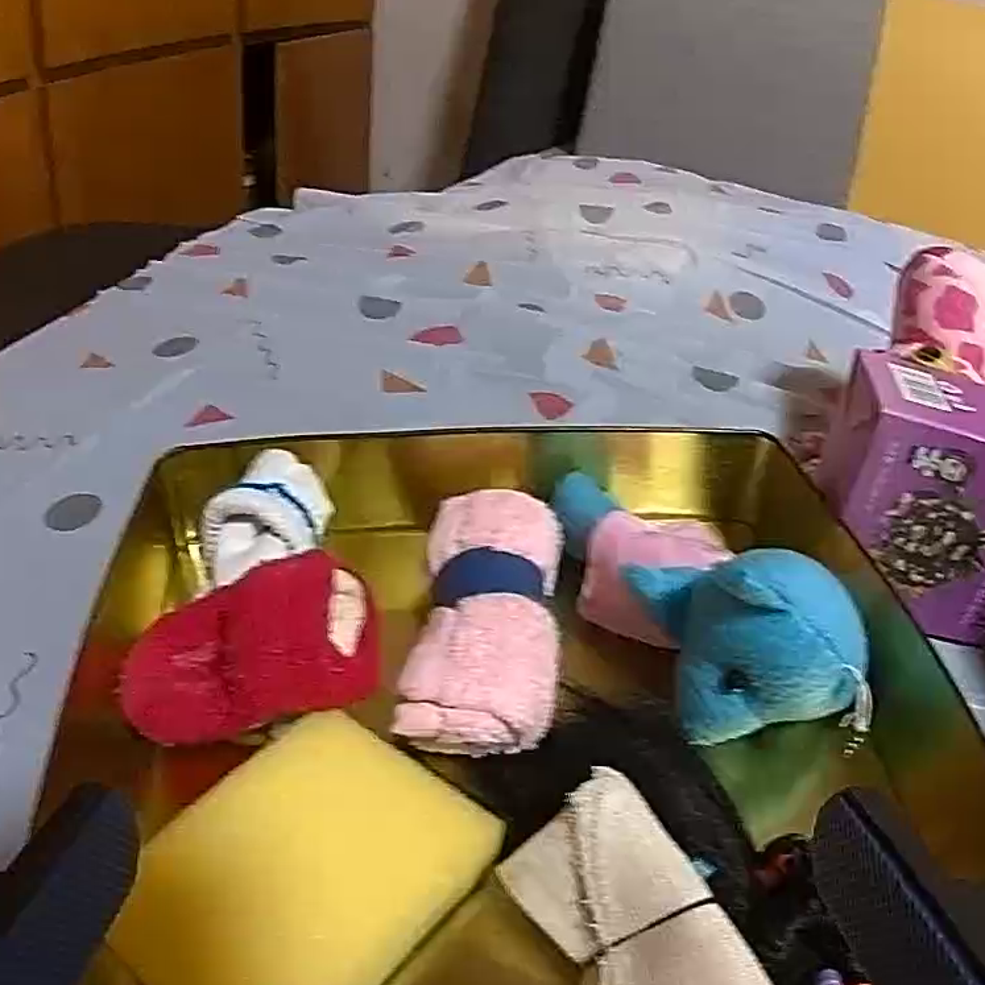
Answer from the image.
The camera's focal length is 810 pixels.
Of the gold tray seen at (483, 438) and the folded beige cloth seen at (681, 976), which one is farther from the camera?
The gold tray

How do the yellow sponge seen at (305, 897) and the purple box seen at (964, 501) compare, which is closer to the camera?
The yellow sponge

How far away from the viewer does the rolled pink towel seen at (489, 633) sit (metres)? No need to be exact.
0.26 m

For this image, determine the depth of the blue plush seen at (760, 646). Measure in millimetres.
246 mm

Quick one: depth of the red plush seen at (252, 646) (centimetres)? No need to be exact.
23 cm

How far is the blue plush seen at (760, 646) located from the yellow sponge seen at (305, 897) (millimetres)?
157 mm

